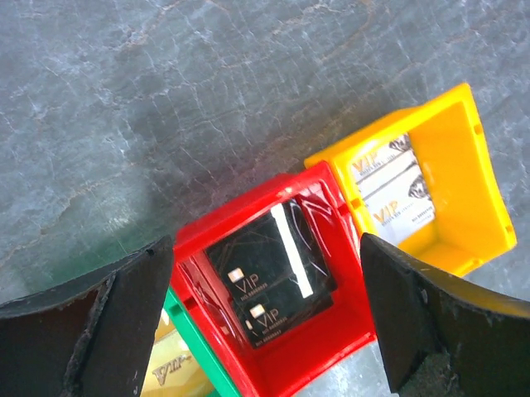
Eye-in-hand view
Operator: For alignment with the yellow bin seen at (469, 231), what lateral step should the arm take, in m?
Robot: 0.182 m to the right
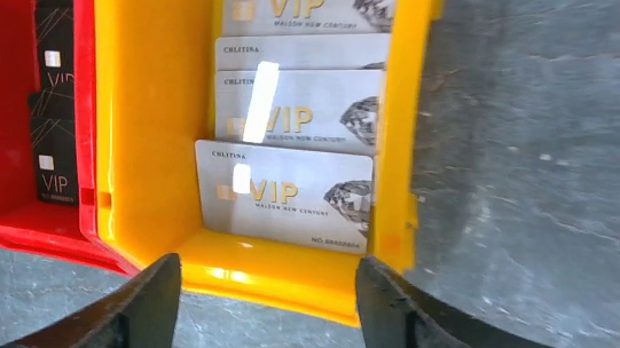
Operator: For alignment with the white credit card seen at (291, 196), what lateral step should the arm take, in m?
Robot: 0.012 m to the right
